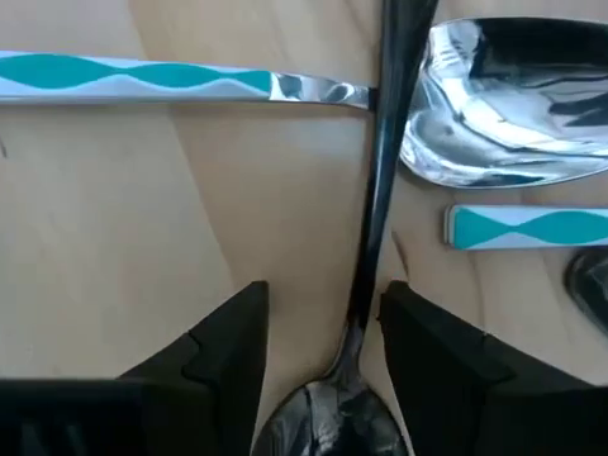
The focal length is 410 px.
The spot at pixel (133, 136) sits 4.0 in from the camera.
The depth of the spot at pixel (454, 39) is 3.7 in.
Looking through the camera, the spot at pixel (446, 46) is about 3.7 in away.
The distance between the lens and the spot at pixel (426, 304) is 3.5 in.
Measured from the camera, the spot at pixel (398, 352) is 3.6 in away.
Along the camera's viewing axis, the spot at pixel (513, 150) is 3.7 in out.
The spot at pixel (426, 304) and the spot at pixel (398, 352) sit about 0.5 in from each other.
